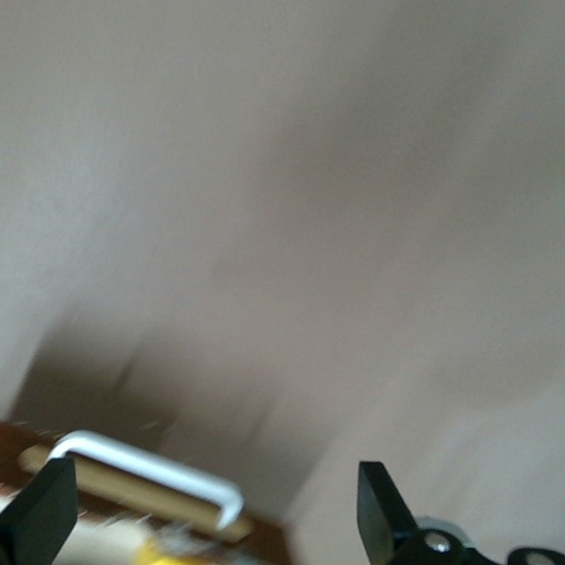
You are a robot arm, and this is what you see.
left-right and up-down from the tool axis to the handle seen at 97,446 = 11.7 cm to the left, then 8.9 cm down
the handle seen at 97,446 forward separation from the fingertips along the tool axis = 22.5 cm
